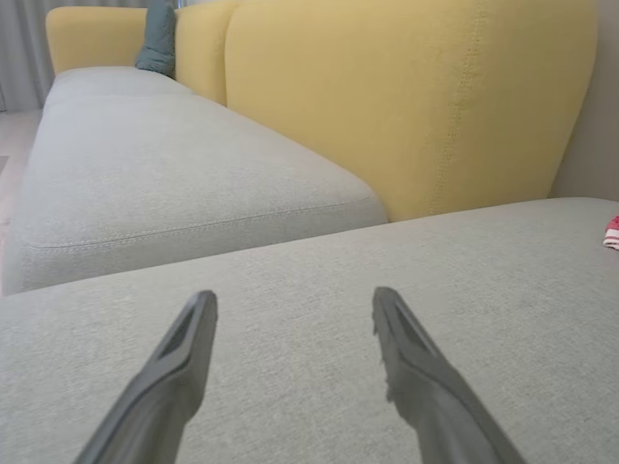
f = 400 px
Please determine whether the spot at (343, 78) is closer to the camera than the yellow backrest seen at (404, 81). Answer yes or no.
no
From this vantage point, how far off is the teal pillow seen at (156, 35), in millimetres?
Roughly 2114 millimetres from the viewpoint.
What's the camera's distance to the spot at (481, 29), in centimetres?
56.5 centimetres or so.
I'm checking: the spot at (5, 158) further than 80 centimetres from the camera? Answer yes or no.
yes
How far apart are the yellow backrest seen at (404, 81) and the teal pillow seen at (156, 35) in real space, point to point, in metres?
Roughly 1.913 metres.
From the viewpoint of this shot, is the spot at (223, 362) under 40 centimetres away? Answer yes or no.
yes
